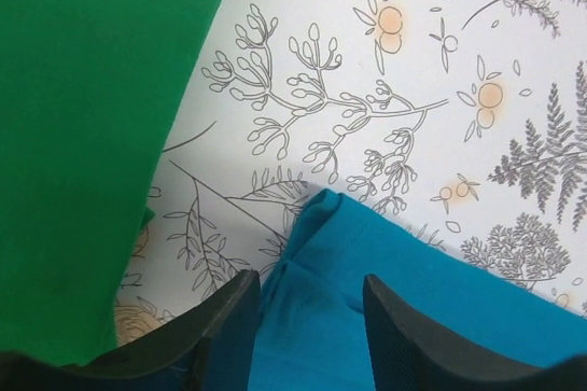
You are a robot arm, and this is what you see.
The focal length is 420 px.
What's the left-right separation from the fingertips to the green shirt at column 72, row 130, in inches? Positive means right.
-2.8

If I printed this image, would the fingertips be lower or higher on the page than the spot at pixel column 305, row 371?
higher

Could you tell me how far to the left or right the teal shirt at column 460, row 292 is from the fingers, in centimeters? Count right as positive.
6.9

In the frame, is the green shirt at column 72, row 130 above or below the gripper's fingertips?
above

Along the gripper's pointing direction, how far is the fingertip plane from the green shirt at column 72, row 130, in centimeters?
2.2

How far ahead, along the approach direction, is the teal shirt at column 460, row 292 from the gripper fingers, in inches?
0.8

